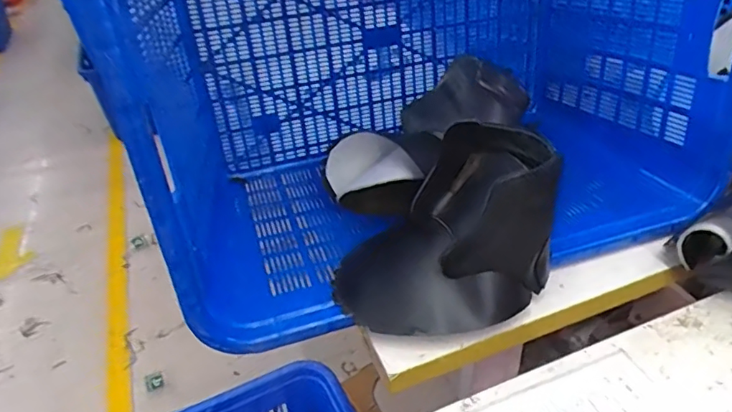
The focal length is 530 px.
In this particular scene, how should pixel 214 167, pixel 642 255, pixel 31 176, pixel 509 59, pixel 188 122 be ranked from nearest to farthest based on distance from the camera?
pixel 642 255, pixel 188 122, pixel 214 167, pixel 509 59, pixel 31 176

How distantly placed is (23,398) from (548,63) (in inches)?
61.74

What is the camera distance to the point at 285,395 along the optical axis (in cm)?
103.9

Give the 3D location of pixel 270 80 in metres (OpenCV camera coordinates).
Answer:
(-0.158, -0.209, 0.886)

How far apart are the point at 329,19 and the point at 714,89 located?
0.567 m

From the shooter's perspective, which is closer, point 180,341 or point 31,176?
point 180,341

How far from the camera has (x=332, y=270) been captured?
71.8 cm

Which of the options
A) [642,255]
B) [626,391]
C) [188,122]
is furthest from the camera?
[188,122]

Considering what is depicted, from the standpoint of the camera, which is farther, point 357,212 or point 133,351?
point 133,351

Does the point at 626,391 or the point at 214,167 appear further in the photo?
the point at 214,167

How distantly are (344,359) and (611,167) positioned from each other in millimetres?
932

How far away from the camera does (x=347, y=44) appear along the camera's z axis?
0.902 meters

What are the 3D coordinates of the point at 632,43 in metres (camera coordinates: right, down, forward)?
(0.413, -0.252, 0.826)

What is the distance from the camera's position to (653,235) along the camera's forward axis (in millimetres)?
744

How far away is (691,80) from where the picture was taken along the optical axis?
0.745 metres

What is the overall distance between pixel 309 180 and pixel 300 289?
28.8 centimetres

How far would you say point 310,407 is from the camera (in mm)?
1054

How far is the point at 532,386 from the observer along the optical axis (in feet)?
1.890

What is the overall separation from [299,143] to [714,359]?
677mm

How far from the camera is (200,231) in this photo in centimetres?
62.7

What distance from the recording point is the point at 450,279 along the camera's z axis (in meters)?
0.643

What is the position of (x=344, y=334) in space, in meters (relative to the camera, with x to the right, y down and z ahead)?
(-0.063, 0.368, 1.525)

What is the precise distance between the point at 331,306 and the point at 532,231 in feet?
0.849
